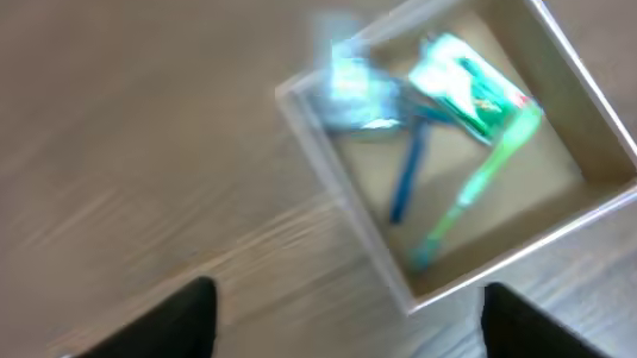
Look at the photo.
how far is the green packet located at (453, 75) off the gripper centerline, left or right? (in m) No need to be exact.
0.09 m right, more or less.
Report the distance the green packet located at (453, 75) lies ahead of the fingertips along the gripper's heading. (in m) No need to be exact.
Close to 0.27 m.
